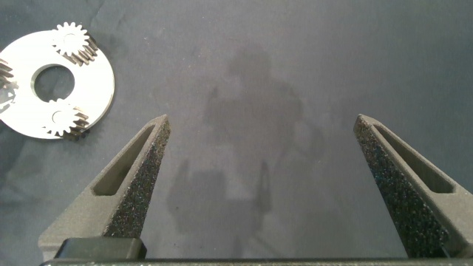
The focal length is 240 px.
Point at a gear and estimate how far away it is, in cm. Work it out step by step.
Position in the image: (75, 44)
Edges: (61, 55), (87, 32)
Span in pixels = √((87 - 61)² + (55 - 32)²) = 35 px
Real span ≈ 4.1 cm
Distance from the camera = focal length · real span / span in pixels = 240 · 4.1 / 35 = 28.1 cm
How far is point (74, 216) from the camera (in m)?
0.069
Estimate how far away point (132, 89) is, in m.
0.313
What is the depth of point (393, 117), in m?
0.363
